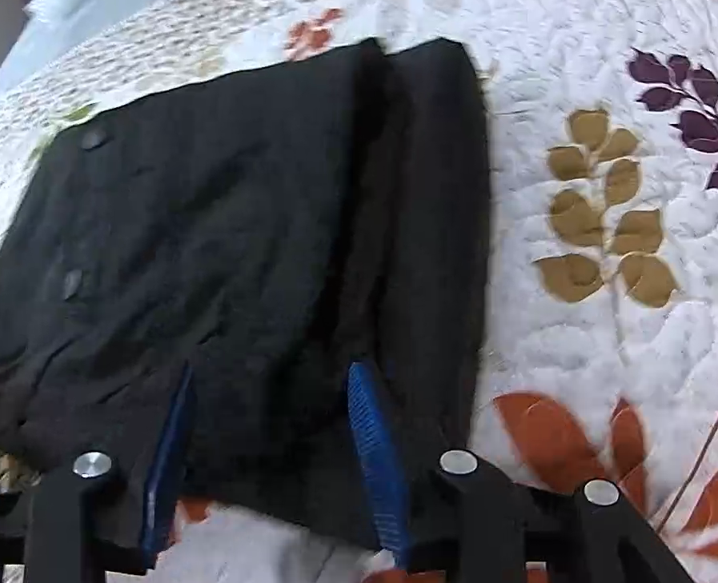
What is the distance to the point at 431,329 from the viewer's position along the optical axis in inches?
6.56

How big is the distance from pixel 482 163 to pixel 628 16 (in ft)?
0.396

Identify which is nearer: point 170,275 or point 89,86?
point 170,275

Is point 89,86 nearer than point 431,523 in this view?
No

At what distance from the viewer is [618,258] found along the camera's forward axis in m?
0.167

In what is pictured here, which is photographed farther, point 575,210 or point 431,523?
point 575,210

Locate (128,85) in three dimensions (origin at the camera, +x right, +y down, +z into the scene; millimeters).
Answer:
(-273, -250, 511)

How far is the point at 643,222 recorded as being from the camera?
0.166m

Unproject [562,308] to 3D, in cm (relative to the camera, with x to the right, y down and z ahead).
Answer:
(7.6, 0.7, 17.2)

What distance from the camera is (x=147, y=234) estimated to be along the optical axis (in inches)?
8.41

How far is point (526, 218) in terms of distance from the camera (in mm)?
193

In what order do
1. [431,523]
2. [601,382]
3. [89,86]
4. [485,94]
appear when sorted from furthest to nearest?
[89,86], [485,94], [601,382], [431,523]

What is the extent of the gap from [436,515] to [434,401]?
8.2 centimetres

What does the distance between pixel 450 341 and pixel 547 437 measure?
50 millimetres

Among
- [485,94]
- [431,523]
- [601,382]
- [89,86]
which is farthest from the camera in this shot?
[89,86]

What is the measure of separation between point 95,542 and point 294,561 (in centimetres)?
12.9

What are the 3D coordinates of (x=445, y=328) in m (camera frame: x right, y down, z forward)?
(0.030, 0.013, 0.167)

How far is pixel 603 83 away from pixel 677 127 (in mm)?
42

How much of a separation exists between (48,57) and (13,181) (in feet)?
1.271

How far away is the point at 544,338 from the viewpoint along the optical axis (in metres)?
0.172

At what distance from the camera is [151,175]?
0.225 m

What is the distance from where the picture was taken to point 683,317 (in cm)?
14.8

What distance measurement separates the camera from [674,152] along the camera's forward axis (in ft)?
0.541
